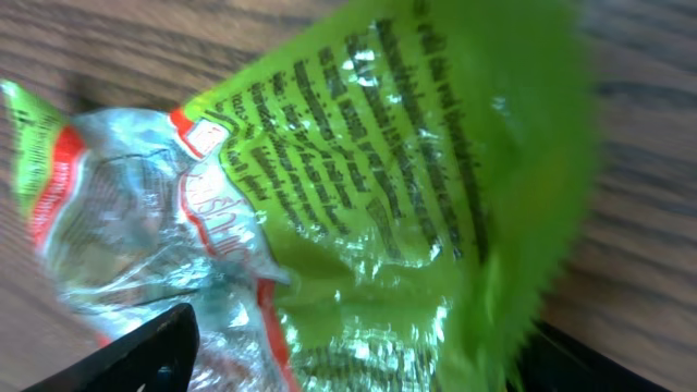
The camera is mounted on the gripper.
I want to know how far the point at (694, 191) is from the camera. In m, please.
0.080 metres or so.

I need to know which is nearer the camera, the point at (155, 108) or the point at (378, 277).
The point at (378, 277) is the nearer one.

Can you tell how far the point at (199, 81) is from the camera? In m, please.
Roughly 0.111 metres from the viewpoint.

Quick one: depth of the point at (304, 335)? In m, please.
That's 0.109 metres.

